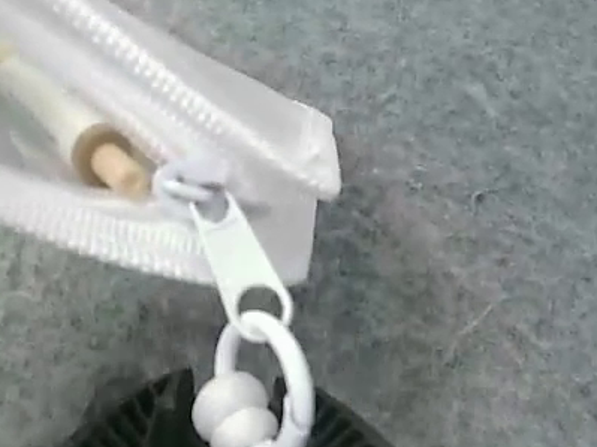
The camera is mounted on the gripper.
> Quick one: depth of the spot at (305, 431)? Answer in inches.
4
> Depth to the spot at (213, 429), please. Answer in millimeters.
115
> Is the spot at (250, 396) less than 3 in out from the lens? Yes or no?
No.
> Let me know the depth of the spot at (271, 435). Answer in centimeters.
11
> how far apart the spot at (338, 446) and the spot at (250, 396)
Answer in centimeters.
2
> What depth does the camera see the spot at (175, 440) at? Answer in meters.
0.11
